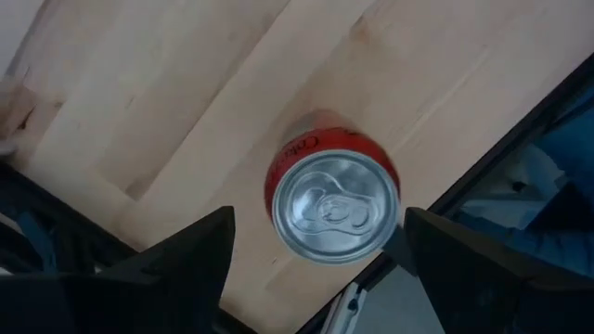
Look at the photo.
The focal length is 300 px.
### How far is the point at (x=97, y=137) from me, looking through this camera in inches? Just the number.
10

### please estimate depth for the point at (x=460, y=97)
(Unit: inches) Just the number.
10

### Guess how far the point at (x=397, y=79) is from the lens. (Unit: inches) Just the number.
9

### How far does the camera sit from the point at (x=266, y=127) in inches? Just the number.
10

### Let me know the depth of the point at (x=67, y=166). (Unit: inches) Just the number.
10

### Tell me whether the point at (x=184, y=286) is closer to the camera than the point at (x=471, y=120). Write 1 for yes and 0 for no.
1

### Find the distance between the point at (x=266, y=127) and the point at (x=397, y=79). (Unit: inches) Just the number.
4

